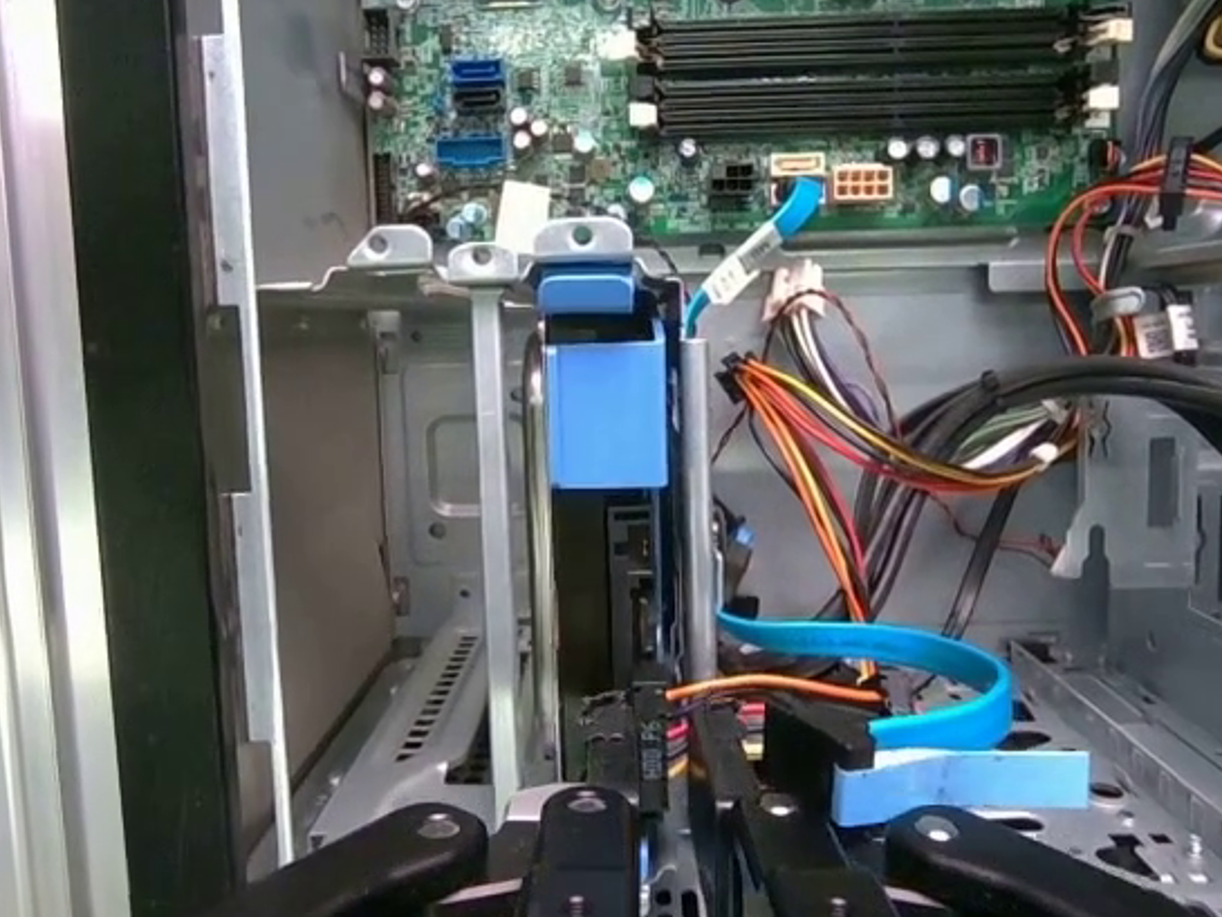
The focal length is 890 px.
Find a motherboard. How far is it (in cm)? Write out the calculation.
Position in the image: (660, 39)
Endpoints: (364, 48), (1115, 48)
Span in the image = 1115 - 364 = 751 px
Physical span ≈ 23.9 cm
Distance = focal length * physical span / span in the image = 890 * 23.9 / 751 = 28.3 cm
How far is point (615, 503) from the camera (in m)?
0.166
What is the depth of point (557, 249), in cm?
15.6
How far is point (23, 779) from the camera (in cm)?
33.9
